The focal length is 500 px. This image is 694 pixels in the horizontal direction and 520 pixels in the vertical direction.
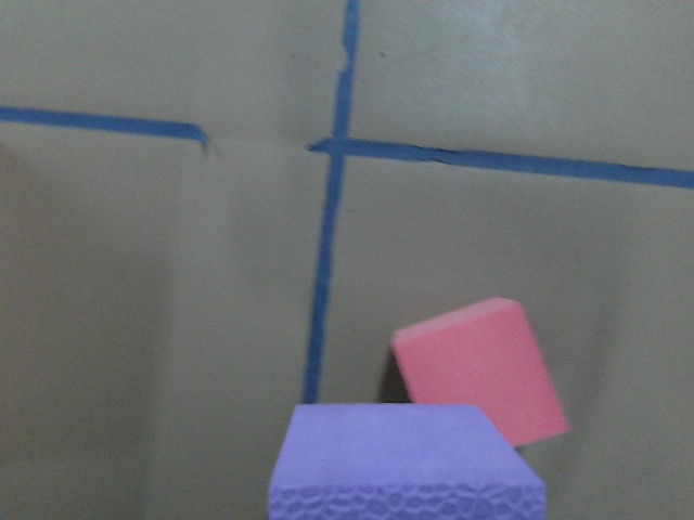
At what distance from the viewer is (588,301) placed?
0.273 meters

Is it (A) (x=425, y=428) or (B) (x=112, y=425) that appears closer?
(A) (x=425, y=428)

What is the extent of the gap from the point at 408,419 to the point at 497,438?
3.1 cm

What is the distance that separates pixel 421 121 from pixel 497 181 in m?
0.055

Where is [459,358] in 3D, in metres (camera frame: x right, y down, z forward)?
(0.048, 0.043, 0.218)

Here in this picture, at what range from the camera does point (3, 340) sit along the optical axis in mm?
312

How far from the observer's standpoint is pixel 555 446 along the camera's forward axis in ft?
0.892

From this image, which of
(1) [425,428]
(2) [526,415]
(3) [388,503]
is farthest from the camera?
(2) [526,415]

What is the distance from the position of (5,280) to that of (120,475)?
0.141m

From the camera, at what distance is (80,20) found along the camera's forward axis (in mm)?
314

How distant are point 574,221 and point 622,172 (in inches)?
1.47

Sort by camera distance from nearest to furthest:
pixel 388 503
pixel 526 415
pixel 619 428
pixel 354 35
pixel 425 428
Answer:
pixel 388 503
pixel 425 428
pixel 526 415
pixel 619 428
pixel 354 35

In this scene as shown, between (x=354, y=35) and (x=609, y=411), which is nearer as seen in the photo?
(x=609, y=411)

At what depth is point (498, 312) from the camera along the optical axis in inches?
8.61

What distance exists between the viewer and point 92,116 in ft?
1.019

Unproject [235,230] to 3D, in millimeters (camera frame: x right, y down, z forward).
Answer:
(-67, -17, 297)

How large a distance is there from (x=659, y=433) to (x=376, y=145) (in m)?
0.220

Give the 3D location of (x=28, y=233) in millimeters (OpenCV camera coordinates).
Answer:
(-200, -16, 313)

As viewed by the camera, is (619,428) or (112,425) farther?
(112,425)

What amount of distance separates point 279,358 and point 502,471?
0.560 ft

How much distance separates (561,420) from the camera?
0.212m

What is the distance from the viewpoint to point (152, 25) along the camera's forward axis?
0.308 m

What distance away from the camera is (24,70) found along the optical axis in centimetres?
31.7
